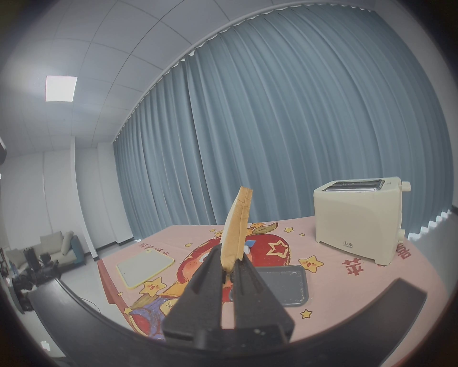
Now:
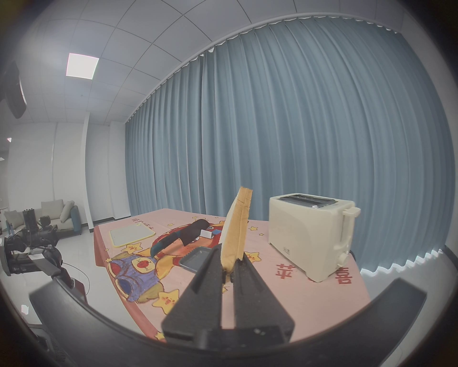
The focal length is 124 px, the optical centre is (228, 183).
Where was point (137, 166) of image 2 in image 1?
[131, 185]
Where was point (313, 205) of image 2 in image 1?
[371, 188]
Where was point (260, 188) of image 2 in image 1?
[271, 186]
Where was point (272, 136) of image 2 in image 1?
[274, 129]
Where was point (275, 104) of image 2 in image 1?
[271, 96]
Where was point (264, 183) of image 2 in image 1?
[275, 179]
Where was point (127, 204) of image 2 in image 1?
[127, 225]
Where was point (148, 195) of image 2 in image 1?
[148, 213]
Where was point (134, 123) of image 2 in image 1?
[122, 141]
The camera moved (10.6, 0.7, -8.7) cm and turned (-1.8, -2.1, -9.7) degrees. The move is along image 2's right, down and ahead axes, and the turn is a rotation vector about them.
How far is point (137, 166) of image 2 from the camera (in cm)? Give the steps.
Match in image 1: (131, 185)
Lens distortion: too large to triangulate
Depth ≈ 242.5 cm
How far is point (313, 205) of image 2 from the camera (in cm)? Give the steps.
Match in image 1: (371, 188)
Lens distortion: too large to triangulate
Depth ≈ 23.8 cm
